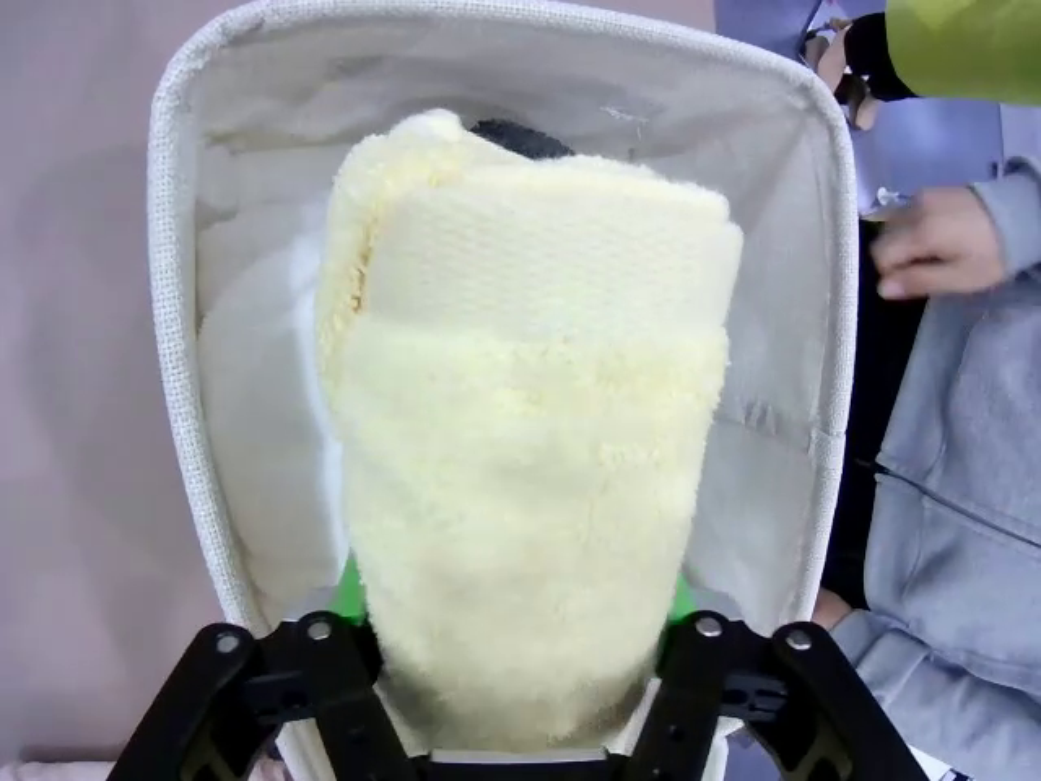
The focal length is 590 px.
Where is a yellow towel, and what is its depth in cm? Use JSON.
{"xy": [521, 458], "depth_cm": 8.6}
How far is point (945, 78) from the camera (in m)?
0.866
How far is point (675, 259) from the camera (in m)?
0.083
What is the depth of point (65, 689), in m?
0.231
